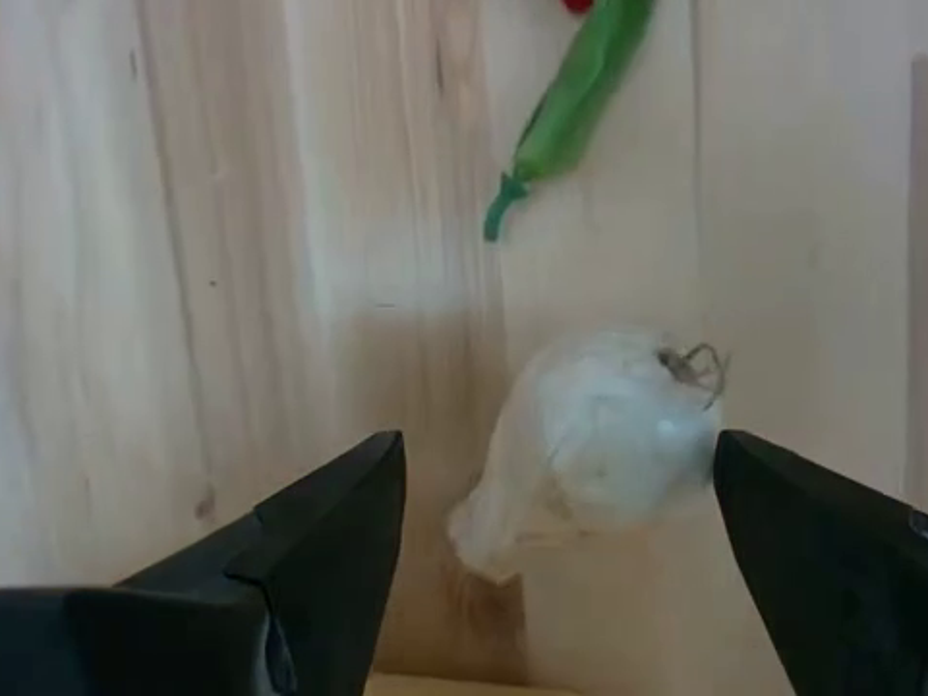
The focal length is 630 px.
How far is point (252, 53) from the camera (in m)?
0.14
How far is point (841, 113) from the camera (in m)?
0.13
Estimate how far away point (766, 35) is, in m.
0.13
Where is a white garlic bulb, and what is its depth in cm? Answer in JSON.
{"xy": [594, 449], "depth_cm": 10.7}
